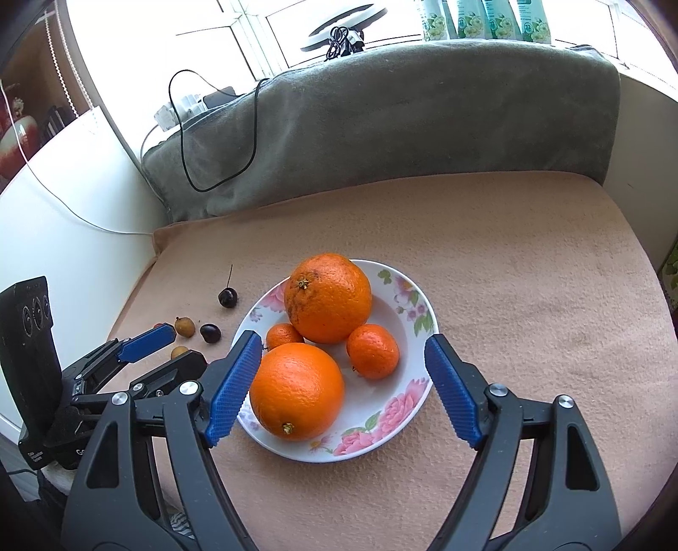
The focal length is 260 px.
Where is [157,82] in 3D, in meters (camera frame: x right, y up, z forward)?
(-0.460, 0.466, 0.401)

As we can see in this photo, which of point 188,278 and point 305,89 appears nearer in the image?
point 305,89

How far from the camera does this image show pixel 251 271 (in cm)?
33.7

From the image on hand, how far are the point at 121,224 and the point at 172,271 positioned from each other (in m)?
0.173

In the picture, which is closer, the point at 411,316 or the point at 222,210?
the point at 411,316

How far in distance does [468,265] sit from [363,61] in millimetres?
248

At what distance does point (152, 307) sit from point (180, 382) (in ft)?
1.114

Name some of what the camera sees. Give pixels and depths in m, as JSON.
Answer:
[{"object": "floral plate", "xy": [413, 297], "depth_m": 0.200}]

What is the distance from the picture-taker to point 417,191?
319mm

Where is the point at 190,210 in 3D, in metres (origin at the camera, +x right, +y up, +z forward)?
(-0.324, 0.124, 0.485)

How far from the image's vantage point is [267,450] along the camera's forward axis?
17.2 centimetres

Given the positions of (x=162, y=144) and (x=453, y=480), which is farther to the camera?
(x=162, y=144)

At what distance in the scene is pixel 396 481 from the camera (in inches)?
5.18

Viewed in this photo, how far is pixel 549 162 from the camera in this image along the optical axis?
0.807 feet

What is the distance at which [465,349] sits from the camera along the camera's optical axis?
18.1cm

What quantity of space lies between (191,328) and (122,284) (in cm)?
28.8

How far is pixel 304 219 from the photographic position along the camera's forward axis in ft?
1.211

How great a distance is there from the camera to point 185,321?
292 millimetres
